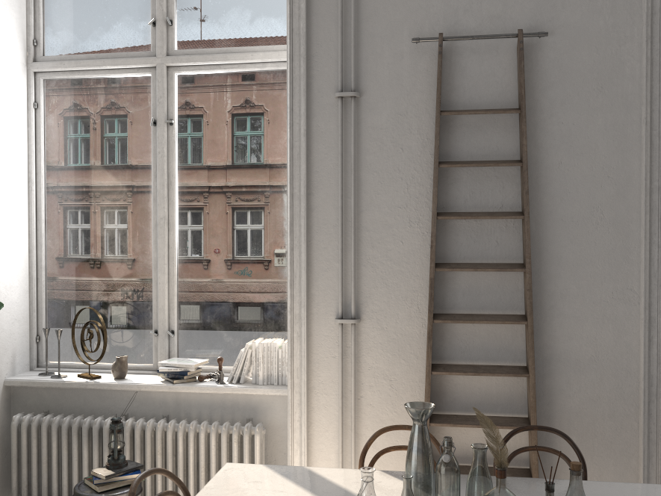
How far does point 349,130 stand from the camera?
3.43m

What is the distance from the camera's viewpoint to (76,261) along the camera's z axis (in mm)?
4217

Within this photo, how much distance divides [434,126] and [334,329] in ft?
3.81

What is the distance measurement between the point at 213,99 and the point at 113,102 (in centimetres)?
65

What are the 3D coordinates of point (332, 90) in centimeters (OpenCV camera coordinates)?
(1, -81, 344)

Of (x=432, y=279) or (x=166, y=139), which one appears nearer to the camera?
(x=432, y=279)

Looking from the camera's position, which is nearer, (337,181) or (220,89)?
(337,181)

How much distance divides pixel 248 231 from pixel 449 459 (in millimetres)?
2169

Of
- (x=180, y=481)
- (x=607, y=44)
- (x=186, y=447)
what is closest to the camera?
(x=180, y=481)

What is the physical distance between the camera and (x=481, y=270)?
3233 mm

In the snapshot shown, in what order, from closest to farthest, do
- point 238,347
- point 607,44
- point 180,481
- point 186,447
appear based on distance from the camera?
point 180,481
point 607,44
point 186,447
point 238,347

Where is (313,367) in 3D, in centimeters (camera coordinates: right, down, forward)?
(-9, 63, 347)

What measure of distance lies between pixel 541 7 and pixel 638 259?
133 cm

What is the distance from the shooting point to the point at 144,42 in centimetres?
414

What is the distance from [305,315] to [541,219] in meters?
1.28

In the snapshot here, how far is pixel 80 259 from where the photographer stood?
13.8 ft

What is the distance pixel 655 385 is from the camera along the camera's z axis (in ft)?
10.5

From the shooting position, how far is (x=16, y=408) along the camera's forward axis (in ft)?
13.2

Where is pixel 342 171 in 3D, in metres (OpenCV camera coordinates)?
(0.06, -0.39, 3.40)

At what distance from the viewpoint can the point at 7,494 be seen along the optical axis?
3996mm

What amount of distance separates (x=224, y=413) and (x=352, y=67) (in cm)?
206

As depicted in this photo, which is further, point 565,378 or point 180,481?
point 565,378

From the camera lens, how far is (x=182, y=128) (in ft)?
13.5
